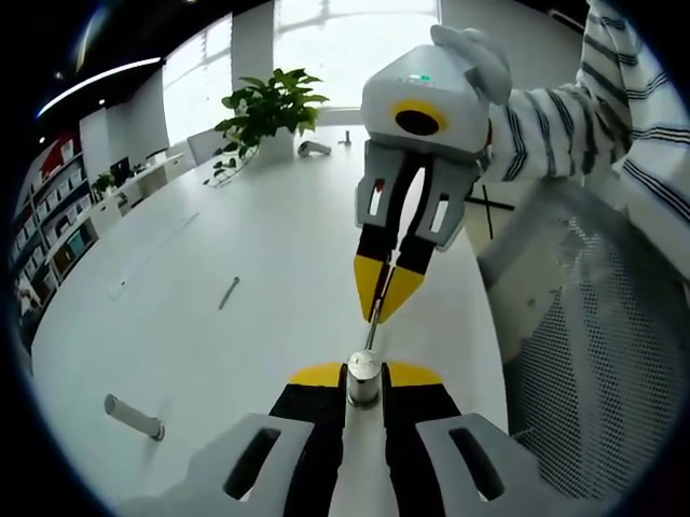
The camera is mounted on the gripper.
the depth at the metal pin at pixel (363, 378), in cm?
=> Around 11.8 cm
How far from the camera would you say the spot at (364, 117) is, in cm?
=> Around 11.4 cm
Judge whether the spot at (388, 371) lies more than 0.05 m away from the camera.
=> Yes
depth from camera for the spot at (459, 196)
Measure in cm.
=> Around 13.5 cm
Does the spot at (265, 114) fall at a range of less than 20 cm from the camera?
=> No
